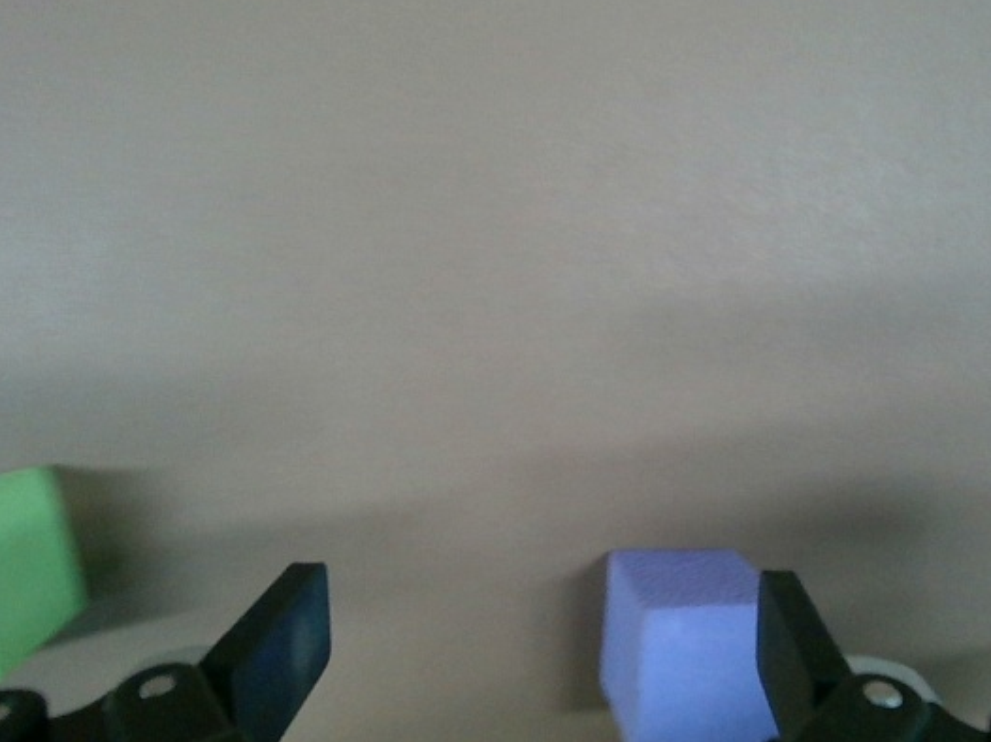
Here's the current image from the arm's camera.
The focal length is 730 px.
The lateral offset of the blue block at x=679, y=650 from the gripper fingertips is 4.4 centimetres right.
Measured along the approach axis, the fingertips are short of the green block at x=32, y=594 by 9.3 centimetres.
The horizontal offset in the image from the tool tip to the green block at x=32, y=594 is 19.1 centimetres left.
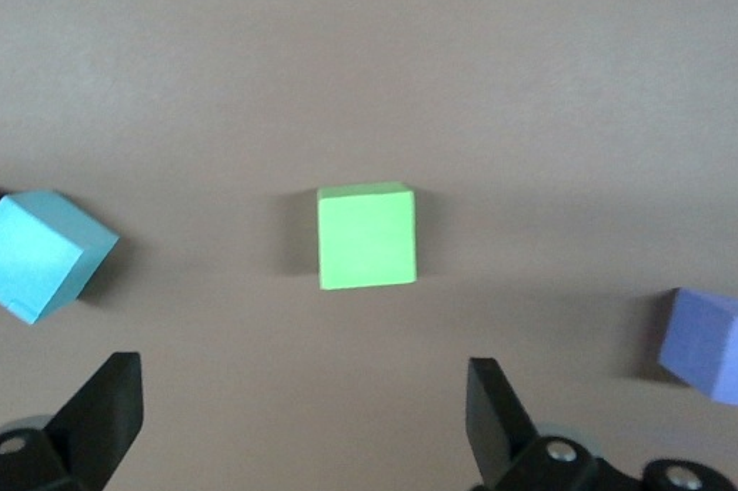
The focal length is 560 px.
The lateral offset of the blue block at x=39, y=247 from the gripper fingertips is 18.0 centimetres left.
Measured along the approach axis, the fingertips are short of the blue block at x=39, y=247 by 18.3 centimetres.
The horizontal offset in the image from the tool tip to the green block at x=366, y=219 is 2.6 centimetres right.
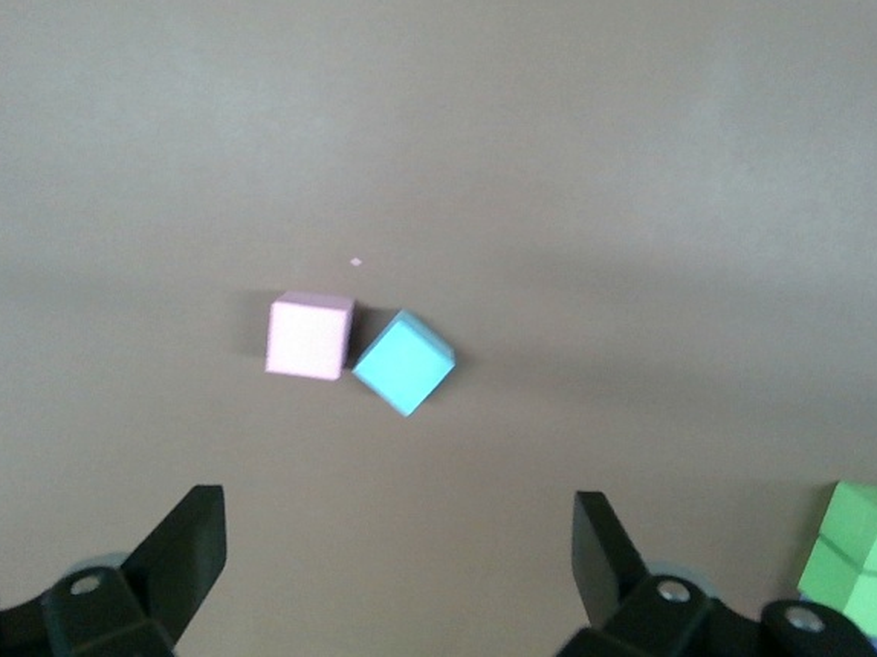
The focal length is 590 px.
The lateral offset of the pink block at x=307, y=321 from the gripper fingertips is 9.7 centimetres left.
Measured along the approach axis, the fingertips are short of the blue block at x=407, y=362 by 33.7 centimetres.
